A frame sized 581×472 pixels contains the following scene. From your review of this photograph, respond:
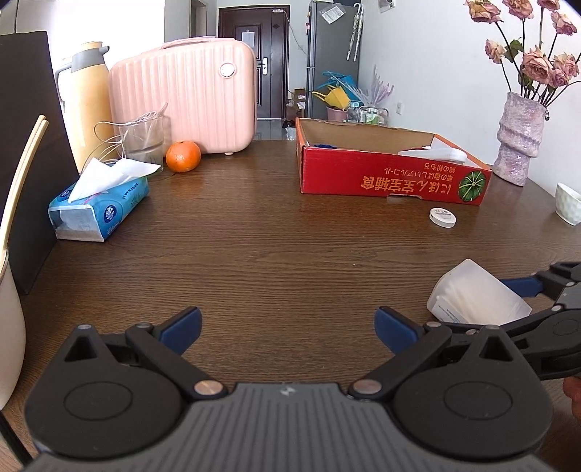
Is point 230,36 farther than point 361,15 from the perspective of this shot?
Yes

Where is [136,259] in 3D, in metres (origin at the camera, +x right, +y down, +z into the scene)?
(-0.165, 0.018, 0.261)

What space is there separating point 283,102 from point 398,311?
4744 millimetres

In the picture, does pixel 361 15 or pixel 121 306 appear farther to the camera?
pixel 361 15

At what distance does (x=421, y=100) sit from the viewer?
136.8 cm

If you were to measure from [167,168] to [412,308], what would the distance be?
474 millimetres

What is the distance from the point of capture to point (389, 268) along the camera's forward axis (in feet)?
0.855

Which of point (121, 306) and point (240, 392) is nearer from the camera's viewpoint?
point (240, 392)

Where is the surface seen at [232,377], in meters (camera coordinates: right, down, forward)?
(-0.038, 0.092, 0.166)

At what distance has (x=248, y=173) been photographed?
44.9 centimetres

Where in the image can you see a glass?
(143, 140)

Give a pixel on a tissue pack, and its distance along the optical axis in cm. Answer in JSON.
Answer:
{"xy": [98, 207], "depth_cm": 26.3}

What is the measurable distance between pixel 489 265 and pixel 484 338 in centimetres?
25.7

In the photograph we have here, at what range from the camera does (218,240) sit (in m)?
0.293

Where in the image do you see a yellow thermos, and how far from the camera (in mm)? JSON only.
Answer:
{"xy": [89, 102], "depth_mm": 410}

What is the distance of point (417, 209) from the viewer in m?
0.365

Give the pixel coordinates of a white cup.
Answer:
(568, 203)

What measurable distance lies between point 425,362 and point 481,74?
1.305 m

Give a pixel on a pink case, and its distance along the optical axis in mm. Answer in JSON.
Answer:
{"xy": [185, 94], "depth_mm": 429}

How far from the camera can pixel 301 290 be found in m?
0.236

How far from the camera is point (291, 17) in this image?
331.7 centimetres

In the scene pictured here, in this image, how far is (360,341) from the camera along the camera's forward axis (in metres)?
0.193
